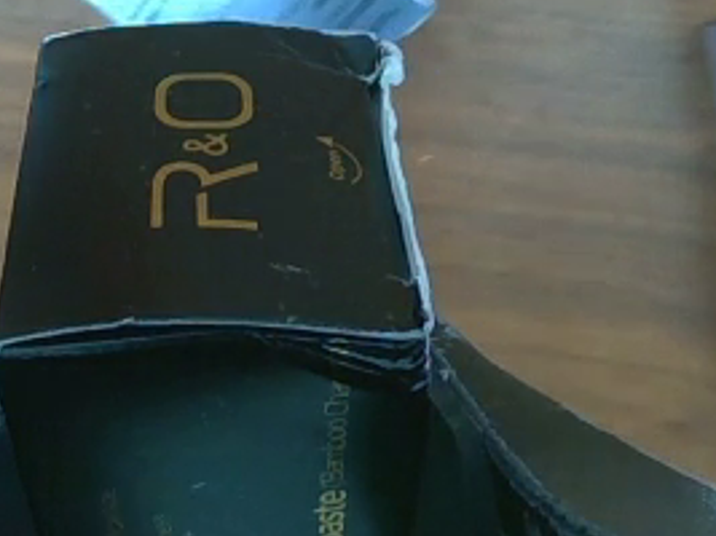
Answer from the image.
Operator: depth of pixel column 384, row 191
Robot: That's 0.111 m.
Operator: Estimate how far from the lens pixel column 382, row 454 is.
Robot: That's 0.109 m.
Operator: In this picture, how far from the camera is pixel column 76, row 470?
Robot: Pixel column 76, row 470 sits about 0.104 m away.
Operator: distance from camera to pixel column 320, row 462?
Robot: Somewhere near 0.108 m.
